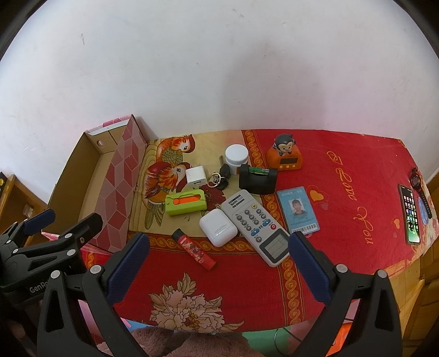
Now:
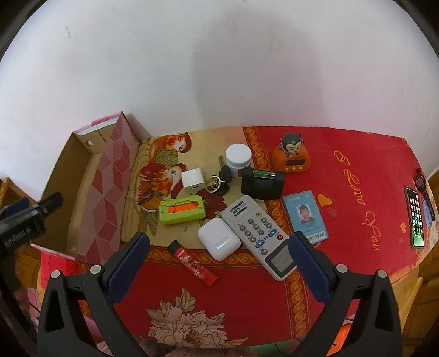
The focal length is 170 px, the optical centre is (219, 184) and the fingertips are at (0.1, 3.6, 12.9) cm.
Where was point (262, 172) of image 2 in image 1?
[257, 169]
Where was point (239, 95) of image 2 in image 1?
[238, 101]
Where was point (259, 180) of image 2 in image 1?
[255, 175]
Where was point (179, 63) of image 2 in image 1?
[184, 72]
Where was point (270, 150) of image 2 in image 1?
[265, 150]
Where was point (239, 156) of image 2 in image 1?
[237, 155]
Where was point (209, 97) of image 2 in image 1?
[211, 103]
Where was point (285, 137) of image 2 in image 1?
[278, 138]
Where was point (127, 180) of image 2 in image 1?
[135, 176]
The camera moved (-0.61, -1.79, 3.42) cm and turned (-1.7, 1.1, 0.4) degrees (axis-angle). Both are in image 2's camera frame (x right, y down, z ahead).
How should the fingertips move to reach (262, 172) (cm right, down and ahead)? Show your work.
Match in image 1: (257, 169)
Lens distortion: small
Corrected for the turn = (257, 169) rotated by (1.7, -1.1, -0.4) degrees = (254, 164)
Shift in x = 254 − 262 = -8 px, too small to triangulate
Depth ≈ 25.1 cm
Right of the camera ≈ 6.5 cm
Down from the camera ≈ -1.7 cm
Offset = (right, down, depth) − fingertips = (6.5, -1.7, 25.1) − (0.1, 3.6, 12.9) = (6.4, -5.3, 12.2) cm
Would the fingertips close on that exact spot? no
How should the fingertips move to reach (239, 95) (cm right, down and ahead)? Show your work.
Match in image 1: (238, 101)
Lens distortion: too large to triangulate
Depth ≈ 28.8 cm
Right of the camera ≈ 3.8 cm
Down from the camera ≈ -16.8 cm
Offset = (right, down, depth) − fingertips = (3.8, -16.8, 28.8) − (0.1, 3.6, 12.9) = (3.7, -20.4, 15.9) cm
Would the fingertips close on that exact spot? no
